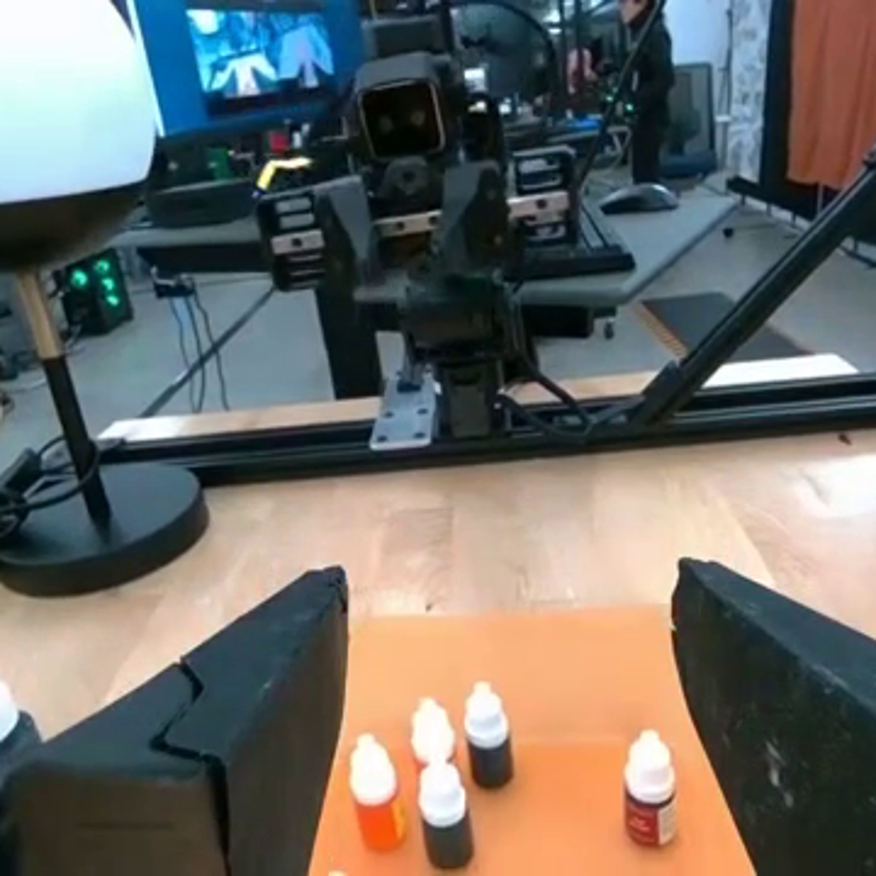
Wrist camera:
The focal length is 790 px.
Where does the orange tray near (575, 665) sit, left or right, with respect to the gripper?
A) right B) left
A)
To aim at the tiny bottle near (373, 779), where should the TCP go, across and up or down?
A) left: 3 centimeters, then up: 17 centimeters B) left: 3 centimeters, then down: 17 centimeters C) right: 3 centimeters, then down: 17 centimeters D) right: 3 centimeters, then up: 17 centimeters
B)
Along the line the hand is pointing, how far ahead of the fingertips does the tiny bottle near (373, 779) lie?
A) 45 centimeters B) 26 centimeters C) 8 centimeters D) 15 centimeters
D)
what's the forward distance to the orange tray from the fingertips along the tool axis
A) 12 centimeters B) 7 centimeters C) 19 centimeters
C)
Along the hand's up/down axis, how far is the orange tray from the gripper's pointing line?
A) down: 15 centimeters B) up: 15 centimeters
A)
